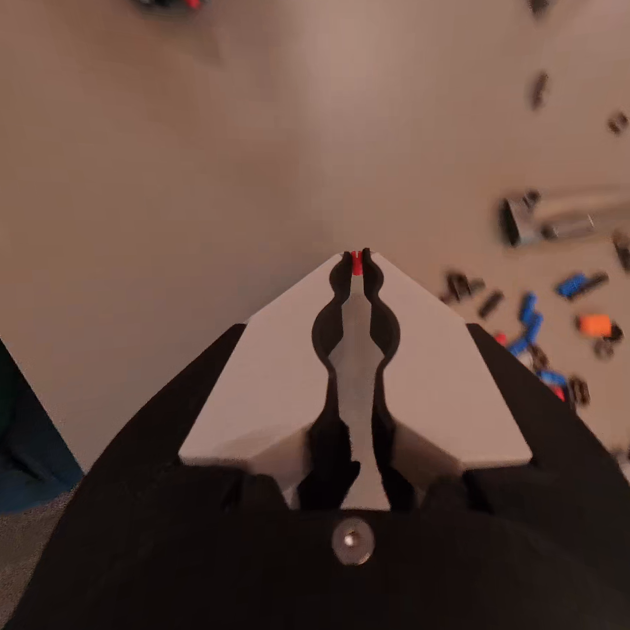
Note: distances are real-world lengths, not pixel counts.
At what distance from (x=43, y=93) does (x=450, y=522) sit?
0.762 ft

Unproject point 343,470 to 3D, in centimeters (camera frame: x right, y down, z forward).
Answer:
(1.7, 8.1, 19.7)

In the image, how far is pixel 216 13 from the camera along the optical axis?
16.8 cm

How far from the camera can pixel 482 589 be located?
45 mm

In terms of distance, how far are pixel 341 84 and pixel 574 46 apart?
0.397 feet

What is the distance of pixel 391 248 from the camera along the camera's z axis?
0.181 meters

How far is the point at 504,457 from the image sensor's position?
62mm

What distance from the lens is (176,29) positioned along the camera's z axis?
6.69 inches

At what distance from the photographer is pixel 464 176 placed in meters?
0.173

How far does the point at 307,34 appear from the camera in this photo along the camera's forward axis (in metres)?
0.167

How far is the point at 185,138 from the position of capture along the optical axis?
177 mm

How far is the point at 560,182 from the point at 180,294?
0.665ft

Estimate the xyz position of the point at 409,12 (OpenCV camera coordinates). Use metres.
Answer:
(0.047, -0.149, 0.163)

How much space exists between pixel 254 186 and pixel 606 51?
19.2cm

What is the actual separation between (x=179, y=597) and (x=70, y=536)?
0.073 ft

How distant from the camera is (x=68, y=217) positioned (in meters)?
0.186

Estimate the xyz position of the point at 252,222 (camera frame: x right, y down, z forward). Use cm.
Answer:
(-2.9, -4.7, 18.2)
